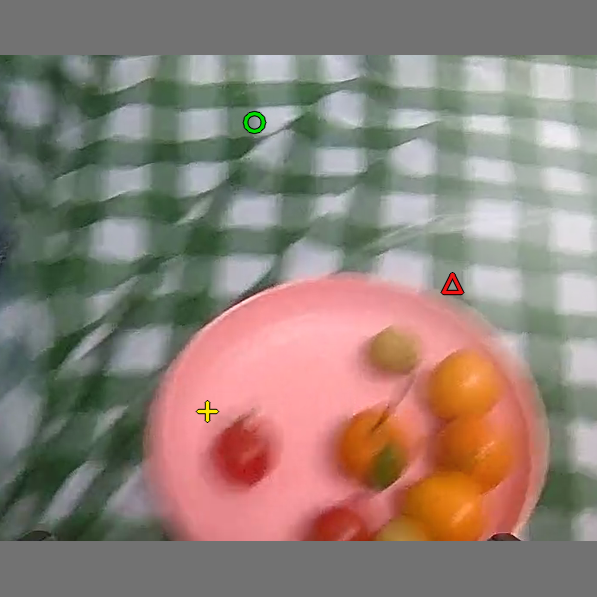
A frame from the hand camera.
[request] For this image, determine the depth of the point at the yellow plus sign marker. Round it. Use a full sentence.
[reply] Measured from the camera, the point at the yellow plus sign marker is 33 cm away.
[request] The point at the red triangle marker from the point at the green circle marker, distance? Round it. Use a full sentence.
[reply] The distance of the point at the red triangle marker from the point at the green circle marker is about 21 cm.
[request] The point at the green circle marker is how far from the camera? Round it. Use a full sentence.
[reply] The camera's distance to the point at the green circle marker comes out to 51 cm.
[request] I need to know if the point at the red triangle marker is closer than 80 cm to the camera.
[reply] yes
